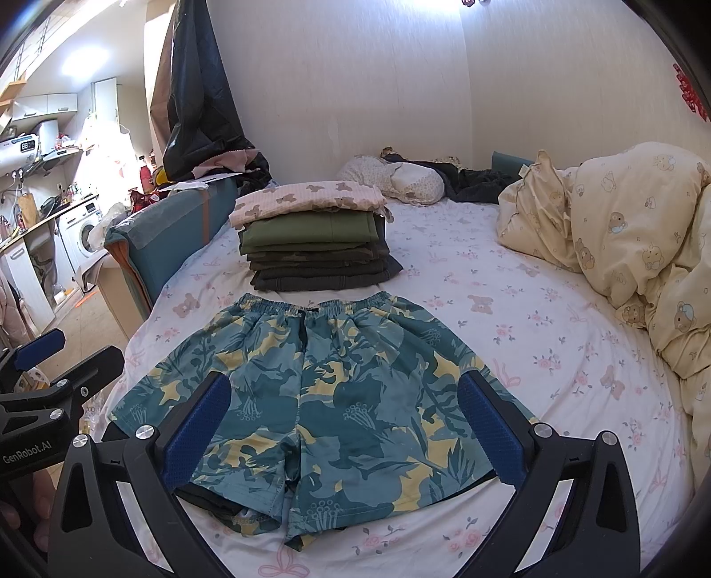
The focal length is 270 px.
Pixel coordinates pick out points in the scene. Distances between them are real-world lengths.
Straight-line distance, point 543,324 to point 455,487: 338 millimetres.
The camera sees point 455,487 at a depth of 213 millimetres.
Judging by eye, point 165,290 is 537 millimetres from the camera.
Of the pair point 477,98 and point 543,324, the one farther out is point 477,98.
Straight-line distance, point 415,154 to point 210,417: 1778 millimetres.
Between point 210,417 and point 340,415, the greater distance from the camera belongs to point 340,415.
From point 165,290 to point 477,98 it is 1921 millimetres.
